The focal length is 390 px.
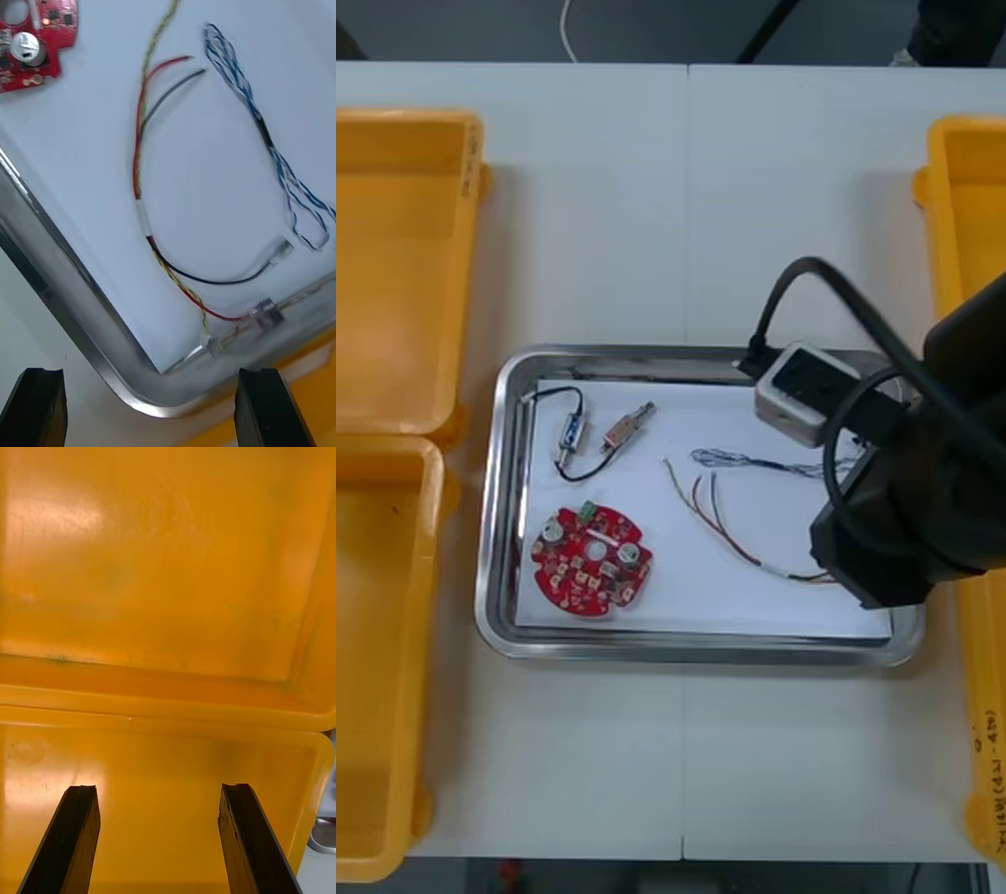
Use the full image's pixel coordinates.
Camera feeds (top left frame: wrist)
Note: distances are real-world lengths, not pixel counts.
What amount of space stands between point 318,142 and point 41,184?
0.17 meters

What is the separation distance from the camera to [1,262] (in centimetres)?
26.2

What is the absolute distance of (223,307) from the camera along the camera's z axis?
252 millimetres

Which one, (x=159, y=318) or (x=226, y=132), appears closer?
(x=226, y=132)

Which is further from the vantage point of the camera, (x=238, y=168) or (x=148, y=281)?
(x=148, y=281)

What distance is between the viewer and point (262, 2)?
0.21m

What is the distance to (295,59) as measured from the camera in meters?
0.21

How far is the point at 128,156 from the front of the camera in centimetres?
23.4

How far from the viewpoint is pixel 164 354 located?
26.3 centimetres

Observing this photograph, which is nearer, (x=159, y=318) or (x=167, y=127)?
(x=167, y=127)

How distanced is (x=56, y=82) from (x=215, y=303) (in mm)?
169

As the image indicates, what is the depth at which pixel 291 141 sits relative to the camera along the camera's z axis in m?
0.22

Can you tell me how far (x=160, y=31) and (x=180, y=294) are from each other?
0.16m

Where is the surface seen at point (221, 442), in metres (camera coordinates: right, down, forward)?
(0.033, 0.138, 0.254)

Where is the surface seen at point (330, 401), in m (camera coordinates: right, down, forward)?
(0.088, 0.096, 0.219)

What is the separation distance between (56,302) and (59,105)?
11.9cm

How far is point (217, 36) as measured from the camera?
212mm

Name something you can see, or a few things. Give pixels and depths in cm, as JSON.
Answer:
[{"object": "circuit board", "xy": [4, 7], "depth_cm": 21.2}]
